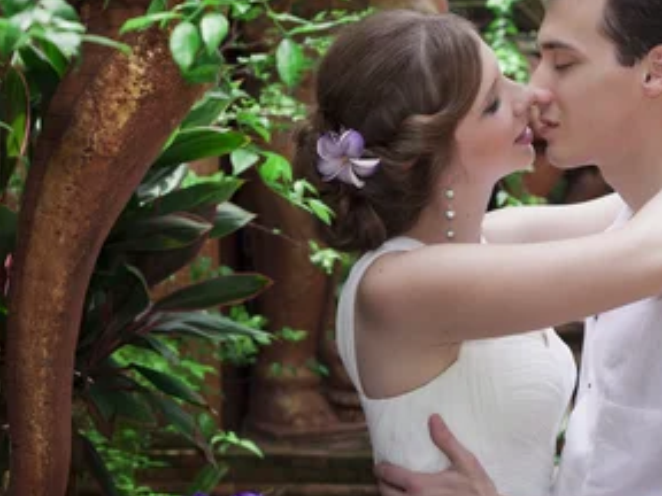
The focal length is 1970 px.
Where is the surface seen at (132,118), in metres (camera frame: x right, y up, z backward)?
(-0.34, 0.22, -3.33)

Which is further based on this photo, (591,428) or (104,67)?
(104,67)

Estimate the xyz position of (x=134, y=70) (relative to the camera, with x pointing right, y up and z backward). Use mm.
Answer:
(-328, 298, -3290)

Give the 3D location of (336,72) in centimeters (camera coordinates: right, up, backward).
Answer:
(1, 26, -286)

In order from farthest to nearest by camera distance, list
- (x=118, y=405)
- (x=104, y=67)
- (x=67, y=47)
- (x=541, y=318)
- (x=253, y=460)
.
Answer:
1. (x=253, y=460)
2. (x=118, y=405)
3. (x=104, y=67)
4. (x=541, y=318)
5. (x=67, y=47)

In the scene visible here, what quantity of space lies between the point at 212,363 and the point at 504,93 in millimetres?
3296

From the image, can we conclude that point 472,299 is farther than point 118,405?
No

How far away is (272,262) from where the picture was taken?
636 cm

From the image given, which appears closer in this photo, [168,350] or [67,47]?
[67,47]

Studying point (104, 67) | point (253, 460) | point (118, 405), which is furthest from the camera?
point (253, 460)

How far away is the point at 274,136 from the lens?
599 centimetres

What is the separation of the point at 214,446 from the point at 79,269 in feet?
7.31

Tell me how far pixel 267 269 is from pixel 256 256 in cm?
9

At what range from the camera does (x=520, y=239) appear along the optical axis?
3.17 meters

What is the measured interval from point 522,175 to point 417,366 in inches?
160

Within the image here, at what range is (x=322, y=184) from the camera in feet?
9.34

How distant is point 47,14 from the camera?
1890 mm

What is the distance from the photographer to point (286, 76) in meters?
2.06

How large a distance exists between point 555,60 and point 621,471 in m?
0.57

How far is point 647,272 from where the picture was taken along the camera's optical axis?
8.10 ft

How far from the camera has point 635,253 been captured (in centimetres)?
247

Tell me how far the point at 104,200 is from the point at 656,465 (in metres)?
1.20

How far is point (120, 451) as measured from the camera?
5250 millimetres
